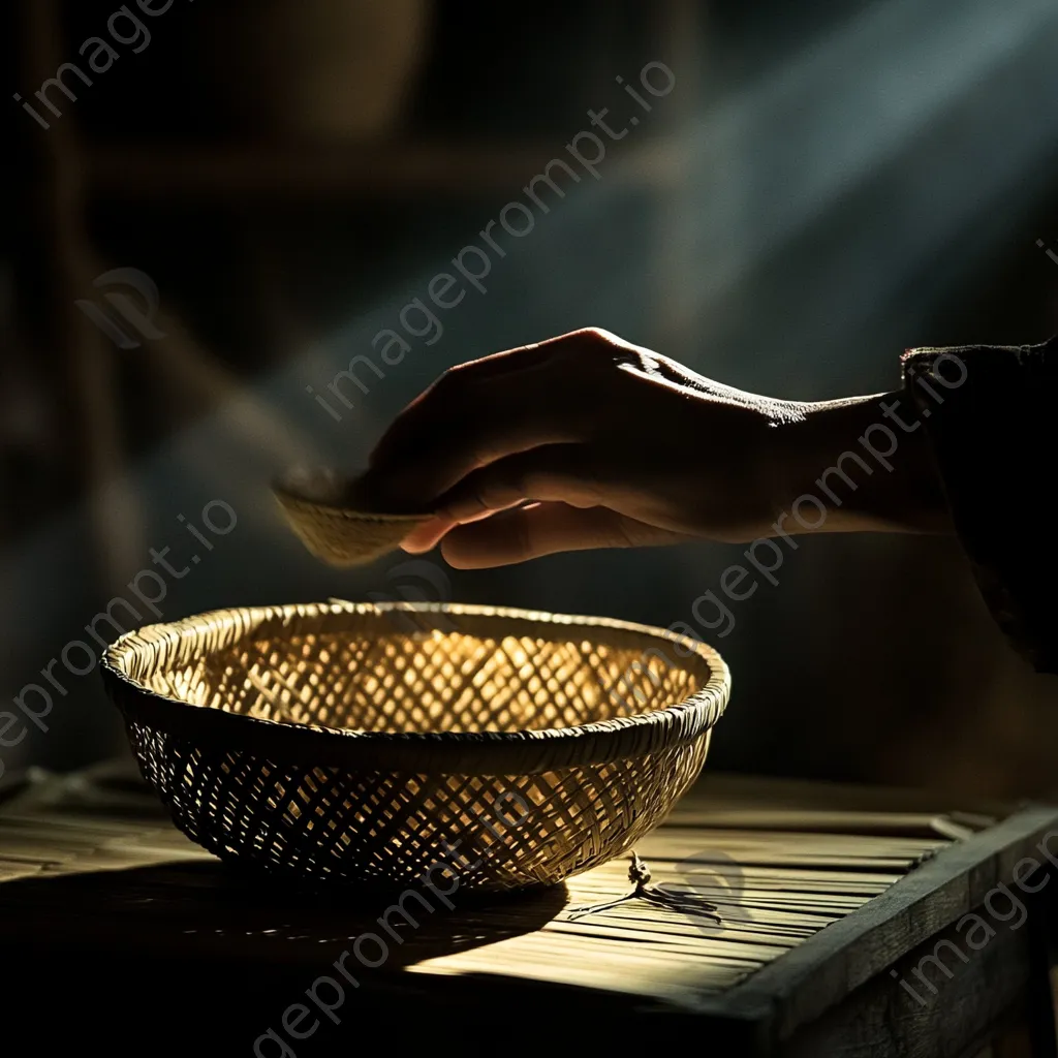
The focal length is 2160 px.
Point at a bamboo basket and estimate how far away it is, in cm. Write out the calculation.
Pixel: (414, 737)
Opposite edges: (127, 728), (707, 745)
Span in pixels = √((707 - 127)² + (745 - 728)²) = 580 px
Actual span ≈ 23.0 cm
Depth = focal length · actual span / span in pixels = 2160 · 23.0 / 580 = 85.7 cm
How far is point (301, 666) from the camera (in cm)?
103.0
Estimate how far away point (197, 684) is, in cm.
98.4
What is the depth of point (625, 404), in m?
0.883
